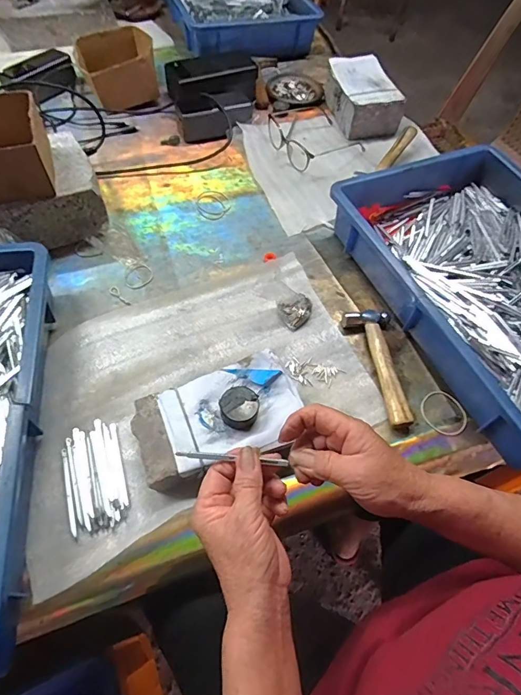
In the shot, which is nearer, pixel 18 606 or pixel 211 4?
pixel 18 606

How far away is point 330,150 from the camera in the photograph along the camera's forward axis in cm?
69.8

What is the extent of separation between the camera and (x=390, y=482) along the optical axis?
0.302 m

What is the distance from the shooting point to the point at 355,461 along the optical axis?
0.307 m

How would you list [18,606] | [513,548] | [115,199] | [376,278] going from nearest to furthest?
1. [513,548]
2. [18,606]
3. [376,278]
4. [115,199]

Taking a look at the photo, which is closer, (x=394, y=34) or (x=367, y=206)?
(x=367, y=206)

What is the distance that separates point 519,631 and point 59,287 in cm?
56.1

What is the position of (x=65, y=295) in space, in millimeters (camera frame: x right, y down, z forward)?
(-252, -67, 528)

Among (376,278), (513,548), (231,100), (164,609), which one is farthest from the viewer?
(231,100)

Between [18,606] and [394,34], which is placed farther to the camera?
[394,34]

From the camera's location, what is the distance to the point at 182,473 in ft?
1.266

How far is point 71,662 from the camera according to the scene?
0.494 meters

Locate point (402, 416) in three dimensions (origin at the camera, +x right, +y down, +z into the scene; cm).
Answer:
(15.7, 7.6, 45.1)

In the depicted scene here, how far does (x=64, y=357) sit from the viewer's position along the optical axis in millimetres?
471

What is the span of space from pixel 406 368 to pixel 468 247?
21.4 cm

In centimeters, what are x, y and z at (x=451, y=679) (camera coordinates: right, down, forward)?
(10.9, 18.9, 23.2)

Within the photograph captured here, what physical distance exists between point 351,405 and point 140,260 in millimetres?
341

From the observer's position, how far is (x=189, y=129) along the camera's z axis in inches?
27.41

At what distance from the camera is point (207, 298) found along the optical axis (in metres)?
0.531

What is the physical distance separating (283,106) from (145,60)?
0.813 ft

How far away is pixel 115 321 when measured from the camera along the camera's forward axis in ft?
1.602

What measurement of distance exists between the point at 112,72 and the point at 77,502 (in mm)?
668

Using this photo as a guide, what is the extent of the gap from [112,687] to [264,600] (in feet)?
1.276
